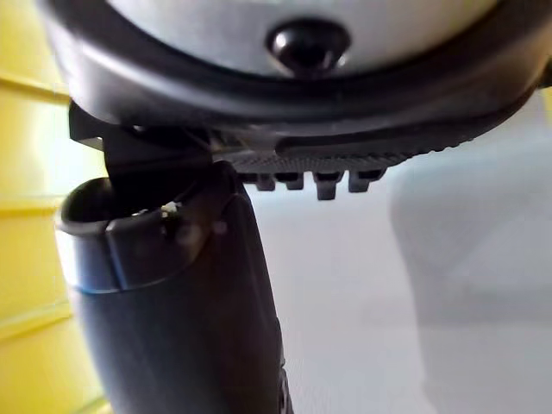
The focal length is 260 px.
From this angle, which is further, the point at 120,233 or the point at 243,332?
the point at 243,332

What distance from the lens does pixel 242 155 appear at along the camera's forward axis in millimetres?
74

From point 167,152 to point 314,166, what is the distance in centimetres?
4.3

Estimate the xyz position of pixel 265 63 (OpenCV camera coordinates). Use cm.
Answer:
(-0.3, -2.8, 5.0)

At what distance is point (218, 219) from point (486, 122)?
0.067m

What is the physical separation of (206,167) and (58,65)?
3.4 centimetres

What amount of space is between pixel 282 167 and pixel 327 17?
1.76 inches

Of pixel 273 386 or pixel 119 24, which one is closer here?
pixel 119 24

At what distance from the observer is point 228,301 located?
0.209 feet

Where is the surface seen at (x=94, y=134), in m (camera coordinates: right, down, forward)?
(-0.044, -0.018, 0.062)

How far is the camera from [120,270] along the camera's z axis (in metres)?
0.050

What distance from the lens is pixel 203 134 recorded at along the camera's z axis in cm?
6.1

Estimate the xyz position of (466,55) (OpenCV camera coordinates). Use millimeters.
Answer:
(36, -30, 50)

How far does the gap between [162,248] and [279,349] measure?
0.057 m

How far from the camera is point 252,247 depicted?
0.236ft

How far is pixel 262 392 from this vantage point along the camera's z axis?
0.252 feet

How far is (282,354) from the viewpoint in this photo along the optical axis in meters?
0.094

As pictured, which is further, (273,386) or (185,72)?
(273,386)

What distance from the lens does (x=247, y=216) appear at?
0.071 meters

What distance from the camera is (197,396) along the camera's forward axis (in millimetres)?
63
